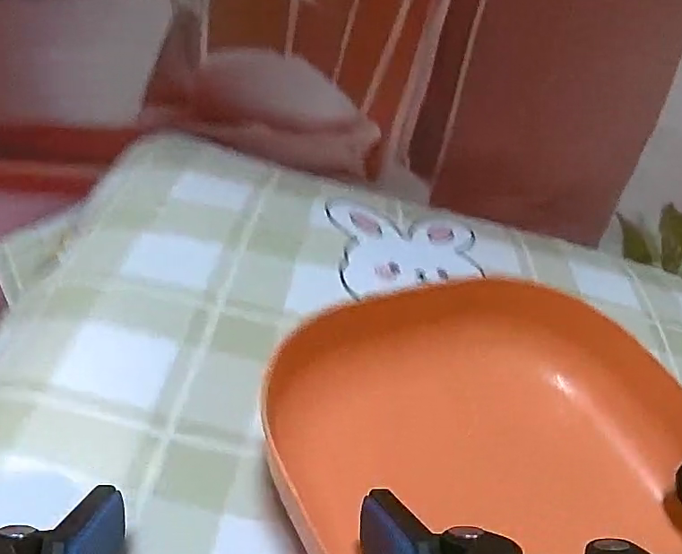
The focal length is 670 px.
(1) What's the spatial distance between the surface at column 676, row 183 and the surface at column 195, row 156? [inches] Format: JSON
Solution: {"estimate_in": 10.9}
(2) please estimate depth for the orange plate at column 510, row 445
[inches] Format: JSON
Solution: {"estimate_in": 8.1}
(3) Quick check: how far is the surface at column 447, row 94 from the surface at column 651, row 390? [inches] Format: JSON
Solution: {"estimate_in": 7.7}
